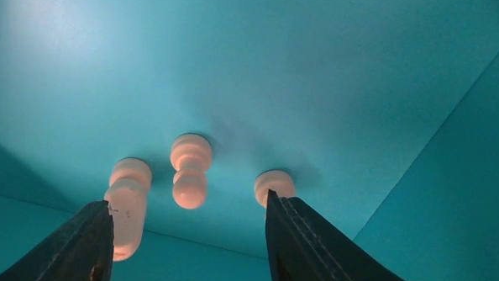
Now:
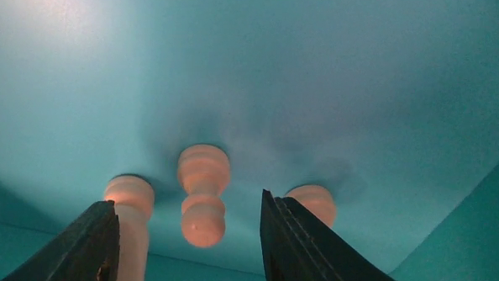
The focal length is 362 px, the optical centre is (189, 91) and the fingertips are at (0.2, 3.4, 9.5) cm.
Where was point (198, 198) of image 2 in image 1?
[187, 171]
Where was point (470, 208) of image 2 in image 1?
[399, 194]
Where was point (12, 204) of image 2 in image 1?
[33, 182]
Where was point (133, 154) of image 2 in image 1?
[135, 141]
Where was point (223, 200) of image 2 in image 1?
[206, 177]
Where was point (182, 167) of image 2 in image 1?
[174, 151]
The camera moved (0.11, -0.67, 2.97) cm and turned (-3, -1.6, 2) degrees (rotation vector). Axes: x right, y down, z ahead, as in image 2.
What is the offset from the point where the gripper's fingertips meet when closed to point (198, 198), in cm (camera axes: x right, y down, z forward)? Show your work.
Match in image 1: (187, 171)
Lens distortion: small
Corrected for the turn = (187, 171) rotated by (3, 1.6, -2) degrees = (200, 151)
Disparity in y = 151 − 198 = -47 px
Pixels from centre = 151 − 91 = 60 px
Depth = (focal length × move down − pixels from centre × move ahead) / disparity = (362 × (-0.67) − 60 × 2.97) / (-47) = (-242.54 − 178.2) / (-47) = -420.74 / (-47) = 9.0 cm
Right of the camera = (x − centre x) × depth / focal length = (198 − 189) × 9.0 / 362 = 0.2 cm
Down from the camera = (y − centre y) × depth / focal length = (198 − 91) × 9.0 / 362 = 2.7 cm
From the fingertips = (right, down, depth) − fingertips = (0.2, 2.7, 9.0) − (0.2, 3.4, 9.5) = (0.0, -0.7, -0.5) cm
Would closing now pinch that exact spot? yes
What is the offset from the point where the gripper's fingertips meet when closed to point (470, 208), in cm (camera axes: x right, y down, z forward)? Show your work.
Match in image 1: (399, 194)
Lens distortion: small
Corrected for the turn = (399, 194) rotated by (3, 1.6, -2) degrees = (413, 168)
Disparity in x = 413 − 470 = -57 px
Pixels from centre = 413 − 189 = 224 px
Depth = (focal length × move right − pixels from centre × move ahead) / disparity = (362 × 0.11 − 224 × 2.97) / (-57) = (39.82 − 665.28) / (-57) = -625.46 / (-57) = 11.0 cm
Right of the camera = (x − centre x) × depth / focal length = (470 − 189) × 11.0 / 362 = 8.5 cm
Down from the camera = (y − centre y) × depth / focal length = (208 − 91) × 11.0 / 362 = 3.6 cm
From the fingertips = (right, down, depth) − fingertips = (8.5, 3.6, 11.0) − (0.2, 3.4, 9.5) = (8.3, 0.2, 1.5) cm
Would closing now pinch that exact spot? no
